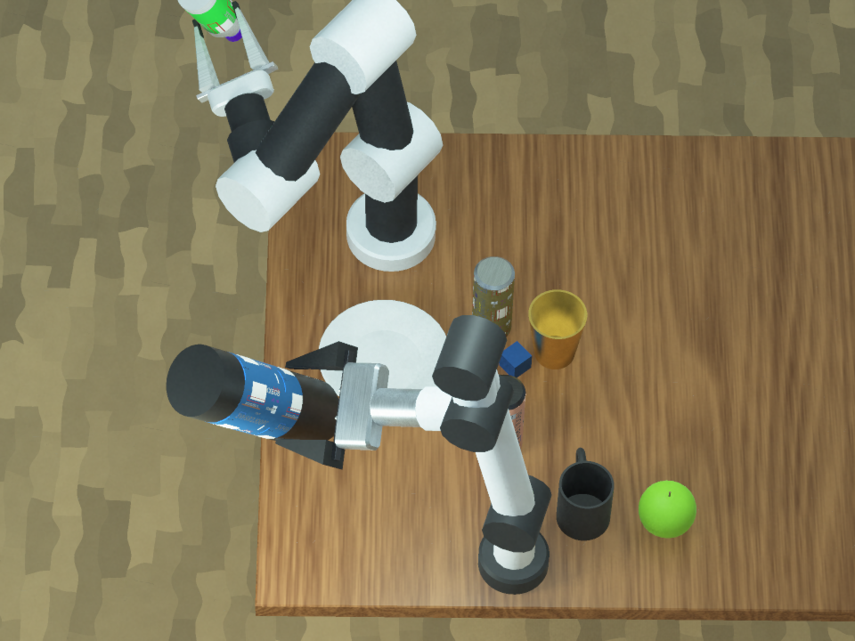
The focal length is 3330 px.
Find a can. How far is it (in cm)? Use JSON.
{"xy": [494, 291], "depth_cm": 430.5}
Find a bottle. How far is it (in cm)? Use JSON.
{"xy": [250, 395], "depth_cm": 397.6}
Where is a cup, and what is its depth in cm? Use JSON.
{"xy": [557, 327], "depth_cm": 440.2}
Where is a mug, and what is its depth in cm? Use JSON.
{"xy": [584, 499], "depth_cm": 428.2}
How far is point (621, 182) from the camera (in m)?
4.555
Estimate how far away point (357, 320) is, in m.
4.414
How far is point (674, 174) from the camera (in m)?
4.565
